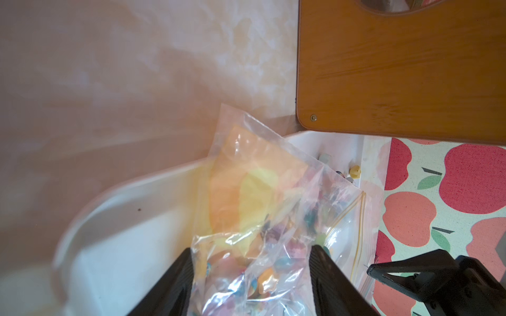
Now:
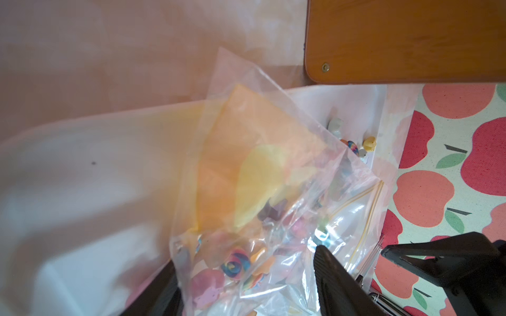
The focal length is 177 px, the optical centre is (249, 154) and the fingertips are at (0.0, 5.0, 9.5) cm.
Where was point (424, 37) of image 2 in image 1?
[383, 104]
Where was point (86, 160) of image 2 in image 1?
[134, 207]
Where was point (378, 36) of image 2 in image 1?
[351, 100]
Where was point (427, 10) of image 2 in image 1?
[383, 87]
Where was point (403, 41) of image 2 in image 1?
[369, 105]
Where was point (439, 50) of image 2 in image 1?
[394, 114]
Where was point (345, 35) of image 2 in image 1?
[327, 95]
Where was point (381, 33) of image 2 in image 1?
[353, 98]
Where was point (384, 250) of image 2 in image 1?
[369, 269]
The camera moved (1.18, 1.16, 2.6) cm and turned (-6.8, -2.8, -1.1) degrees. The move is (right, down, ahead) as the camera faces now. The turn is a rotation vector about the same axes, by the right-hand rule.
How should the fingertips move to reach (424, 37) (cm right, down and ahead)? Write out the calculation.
Same point in image 1: (383, 104)
Lens distortion: small
Without the rotation = (383, 104) rotated by (6.8, 2.8, 1.1) degrees = (405, 81)
Disparity in y = 81 − 37 = 44 px
Pixels from centre = 81 − 154 = -73 px
Depth = (focal length × move down − pixels from centre × move ahead) ÷ disparity = (177 × 1.16 − (-73) × 2.6) ÷ 44 = (205.32 − (-189.8)) ÷ 44 = 395.12 ÷ 44 = 9.0 cm
Right of the camera ≈ 8.9 cm
Down from the camera ≈ -5.6 cm
Offset = (right, down, depth) − fingertips = (8.9, -5.6, 9.0) − (0.0, 5.0, 9.5) = (8.9, -10.6, -0.5) cm
Between the fingers? no
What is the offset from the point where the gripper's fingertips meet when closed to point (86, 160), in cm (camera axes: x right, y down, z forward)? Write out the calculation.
Same point in image 1: (134, 207)
Lens distortion: small
Without the rotation = (134, 207) rotated by (6.8, 2.8, 1.1) degrees = (148, 182)
Disparity in x = 148 − 86 = 62 px
Pixels from centre = 148 − 249 = -101 px
Depth = (focal length × move right − pixels from centre × move ahead) ÷ disparity = (177 × 1.18 − (-101) × 2.6) ÷ 62 = (208.86 − (-262.6)) ÷ 62 = 471.46 ÷ 62 = 7.6 cm
Right of the camera = (x − centre x) × depth ÷ focal length = (86 − 249) × 7.6 ÷ 177 = -7.0 cm
Down from the camera = (y − centre y) × depth ÷ focal length = (160 − 154) × 7.6 ÷ 177 = 0.3 cm
Offset = (right, down, depth) − fingertips = (-7.0, 0.3, 7.6) − (0.0, 5.0, 9.5) = (-7.0, -4.7, -1.9) cm
Between the fingers? no
